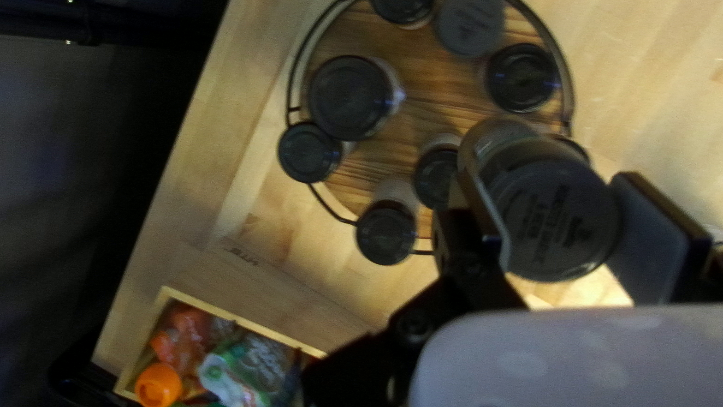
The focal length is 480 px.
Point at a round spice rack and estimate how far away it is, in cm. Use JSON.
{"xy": [430, 54], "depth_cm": 41.4}
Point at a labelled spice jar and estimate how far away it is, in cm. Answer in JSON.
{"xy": [387, 220], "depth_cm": 33.9}
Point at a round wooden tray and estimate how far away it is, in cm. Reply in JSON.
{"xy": [448, 103], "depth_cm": 41.9}
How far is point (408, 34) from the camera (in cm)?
41.4
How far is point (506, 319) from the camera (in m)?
0.081
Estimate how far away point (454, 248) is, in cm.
12.5
